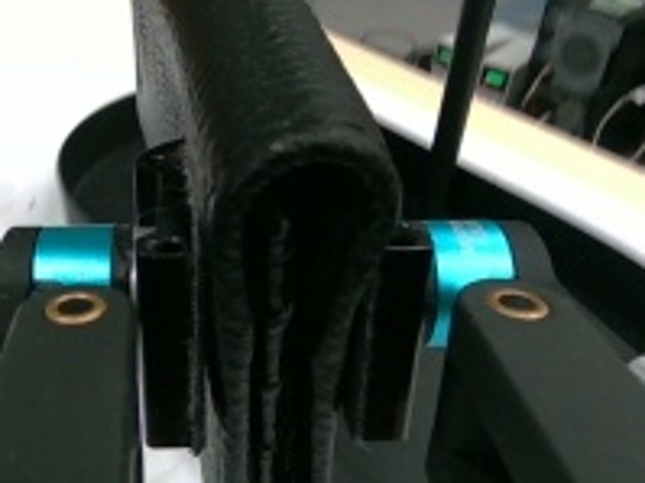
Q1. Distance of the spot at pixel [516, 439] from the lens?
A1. I'd estimate 6.6 cm.

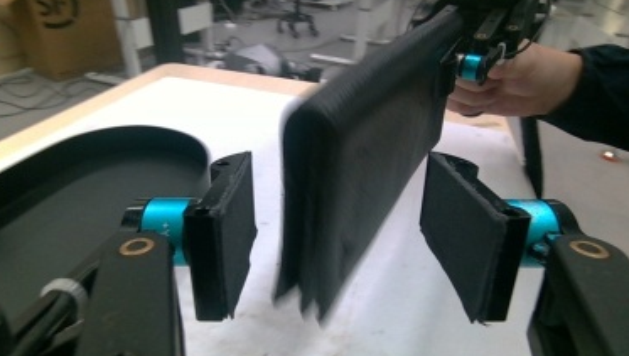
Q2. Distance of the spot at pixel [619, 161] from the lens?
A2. I'd estimate 189.3 cm.

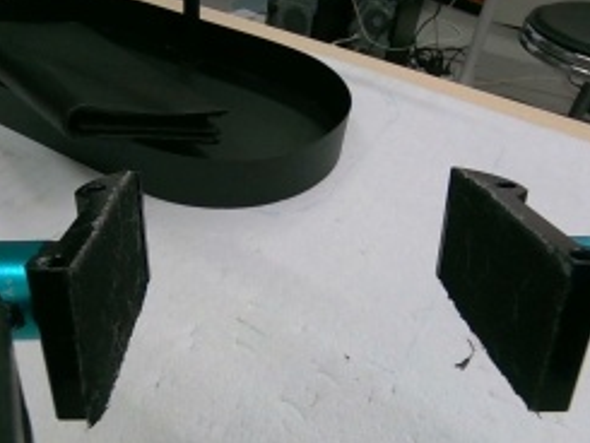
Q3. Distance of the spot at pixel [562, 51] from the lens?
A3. I'd estimate 92.1 cm.

